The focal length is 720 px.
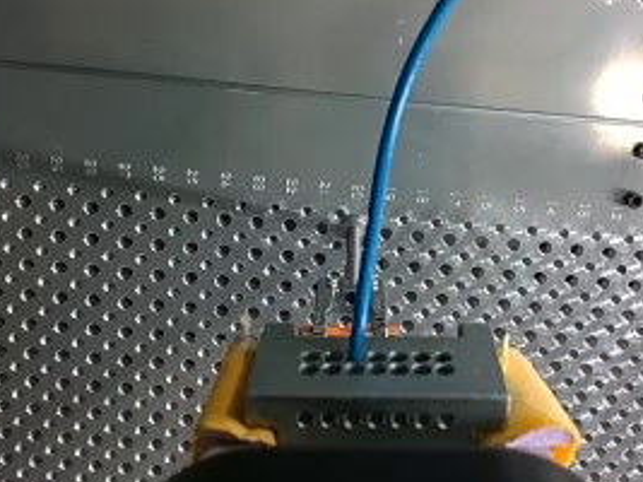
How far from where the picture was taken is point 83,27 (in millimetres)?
423

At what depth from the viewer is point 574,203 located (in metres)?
0.436

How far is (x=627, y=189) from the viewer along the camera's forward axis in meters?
0.432

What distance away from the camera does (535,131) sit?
1.396 ft

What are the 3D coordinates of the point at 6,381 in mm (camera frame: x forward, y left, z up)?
(488, 206, -93)

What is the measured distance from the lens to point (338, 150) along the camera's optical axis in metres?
0.434

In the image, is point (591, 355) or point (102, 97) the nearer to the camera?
point (102, 97)

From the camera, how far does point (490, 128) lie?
0.426 metres

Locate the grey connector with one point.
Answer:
[379,374]

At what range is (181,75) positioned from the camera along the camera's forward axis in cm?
42.7

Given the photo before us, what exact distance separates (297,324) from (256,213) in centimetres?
7.6

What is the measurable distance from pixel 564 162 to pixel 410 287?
121 mm

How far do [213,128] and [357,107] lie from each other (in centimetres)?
8.6

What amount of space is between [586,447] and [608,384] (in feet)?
0.158

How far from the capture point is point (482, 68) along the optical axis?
41.7 cm

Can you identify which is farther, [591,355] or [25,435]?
[25,435]

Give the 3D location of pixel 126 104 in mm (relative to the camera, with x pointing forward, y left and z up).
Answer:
(433, 113, 79)

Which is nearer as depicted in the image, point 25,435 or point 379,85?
point 379,85

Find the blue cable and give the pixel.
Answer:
[386,148]
